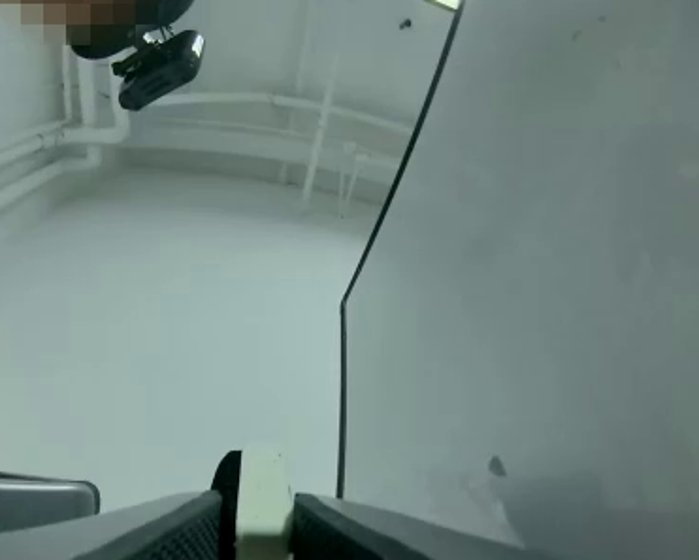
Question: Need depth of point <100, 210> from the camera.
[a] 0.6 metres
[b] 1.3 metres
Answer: b

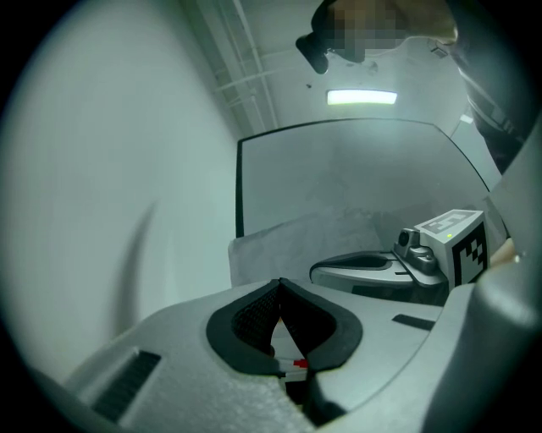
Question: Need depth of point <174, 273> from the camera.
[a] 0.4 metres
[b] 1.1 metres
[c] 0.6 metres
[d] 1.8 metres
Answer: a

